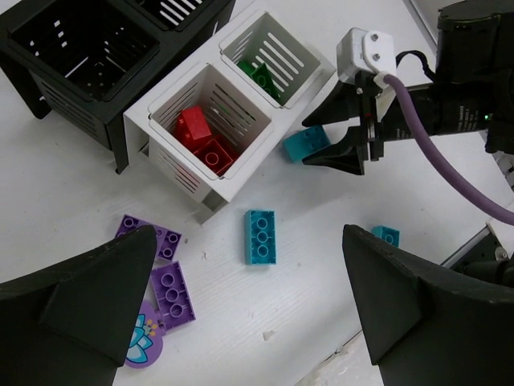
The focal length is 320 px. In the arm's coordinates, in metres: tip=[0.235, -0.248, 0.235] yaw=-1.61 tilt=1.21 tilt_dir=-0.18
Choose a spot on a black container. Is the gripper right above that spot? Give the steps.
Black container: at (79, 59)
Where the gripper would land: (188, 267)
Error right in the image ≈ -0.130 m
Error up in the image ≈ 0.203 m
Image right, in the arm's axes = (cos(yaw), sin(yaw)) = (cos(-1.61), sin(-1.61)) = (-0.039, -0.999)
Image up, in the arm's axes = (-sin(yaw), cos(yaw)) = (0.999, -0.039)
Move = error right · image right + error up · image up = -0.130 · (-0.039, -0.999) + 0.203 · (0.999, -0.039) = (0.208, 0.122) m
Goal = tip + move = (0.235, -0.248) + (0.208, 0.122) = (0.443, -0.126) m
Length of the move = √(0.208² + 0.122²) = 0.241 m
Lined up (within 0.02 m)? 0.241 ≥ 0.02, so no
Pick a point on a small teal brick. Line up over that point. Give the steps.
Small teal brick: at (259, 223)
Where the gripper would land: (188, 267)
Error right in the image ≈ 0.080 m
Error up in the image ≈ 0.052 m
Image right, in the arm's axes = (cos(yaw), sin(yaw)) = (cos(-1.61), sin(-1.61)) = (-0.039, -0.999)
Image up, in the arm's axes = (-sin(yaw), cos(yaw)) = (0.999, -0.039)
Move = error right · image right + error up · image up = 0.080 · (-0.039, -0.999) + 0.052 · (0.999, -0.039) = (0.049, -0.082) m
Goal = tip + move = (0.235, -0.248) + (0.049, -0.082) = (0.284, -0.330) m
Length of the move = √(0.049² + (-0.082)²) = 0.096 m
Lined up before moving (within 0.02 m)? 0.096 ≥ 0.02, so no
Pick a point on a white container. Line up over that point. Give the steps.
White container: at (239, 112)
Where the gripper would land: (188, 267)
Error right in the image ≈ 0.028 m
Error up in the image ≈ 0.137 m
Image right, in the arm's axes = (cos(yaw), sin(yaw)) = (cos(-1.61), sin(-1.61)) = (-0.039, -0.999)
Image up, in the arm's axes = (-sin(yaw), cos(yaw)) = (0.999, -0.039)
Move = error right · image right + error up · image up = 0.028 · (-0.039, -0.999) + 0.137 · (0.999, -0.039) = (0.136, -0.033) m
Goal = tip + move = (0.235, -0.248) + (0.136, -0.033) = (0.371, -0.281) m
Length of the move = √(0.136² + (-0.033)²) = 0.140 m
Lined up before moving (within 0.02 m)? 0.140 ≥ 0.02, so no
